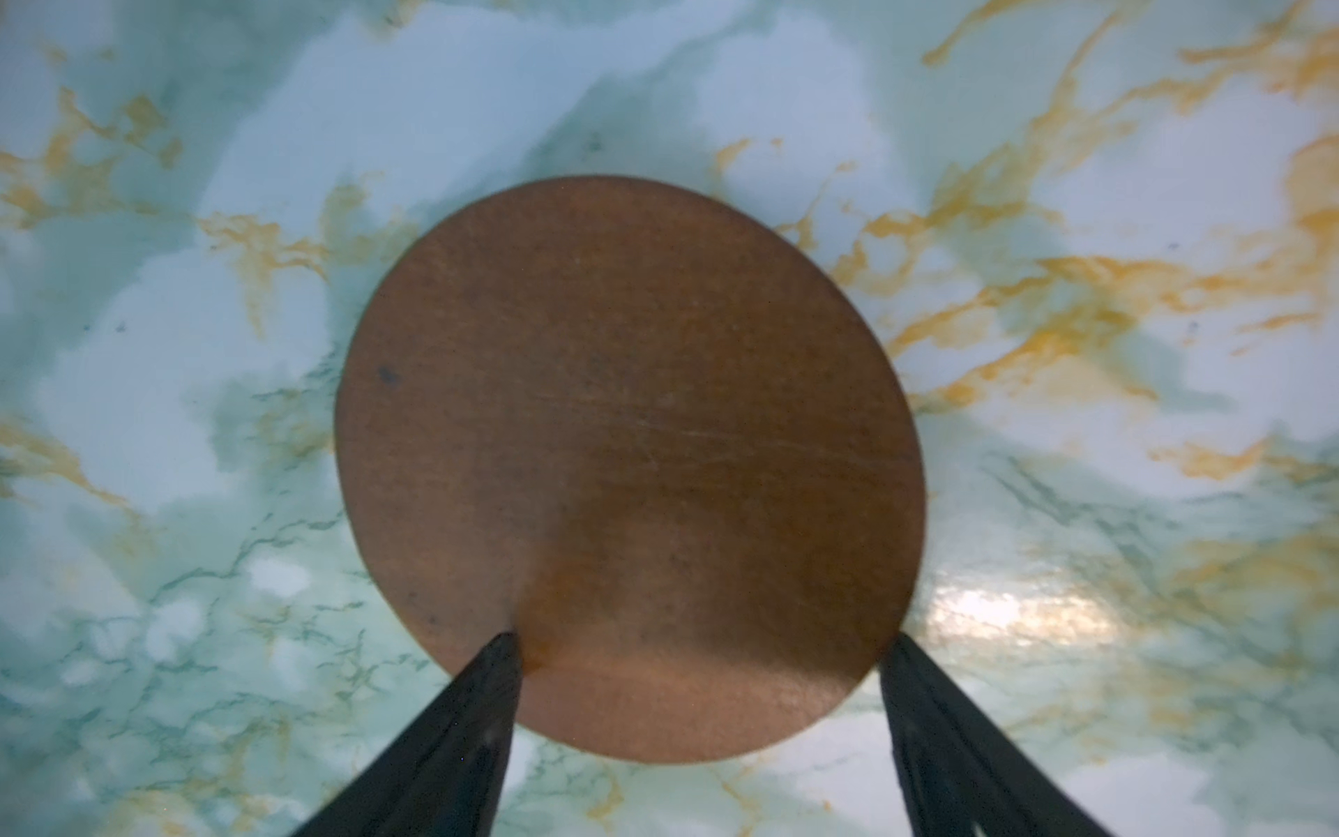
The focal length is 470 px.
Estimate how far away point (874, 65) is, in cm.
7.1
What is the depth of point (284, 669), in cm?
12.7
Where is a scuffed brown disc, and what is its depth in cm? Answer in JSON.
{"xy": [630, 457], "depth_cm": 8.3}
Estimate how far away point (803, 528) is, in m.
0.082
